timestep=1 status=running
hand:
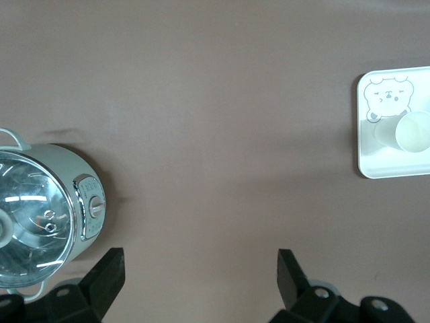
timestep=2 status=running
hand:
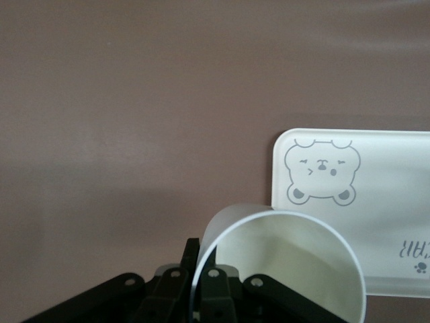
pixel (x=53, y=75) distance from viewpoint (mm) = 373
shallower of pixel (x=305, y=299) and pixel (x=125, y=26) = pixel (x=305, y=299)
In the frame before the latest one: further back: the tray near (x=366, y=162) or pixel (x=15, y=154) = tray near (x=366, y=162)
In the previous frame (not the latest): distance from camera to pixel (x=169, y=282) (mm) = 587
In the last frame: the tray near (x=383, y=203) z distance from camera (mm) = 353
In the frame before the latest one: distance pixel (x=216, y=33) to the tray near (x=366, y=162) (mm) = 413
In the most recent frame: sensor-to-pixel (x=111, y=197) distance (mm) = 371
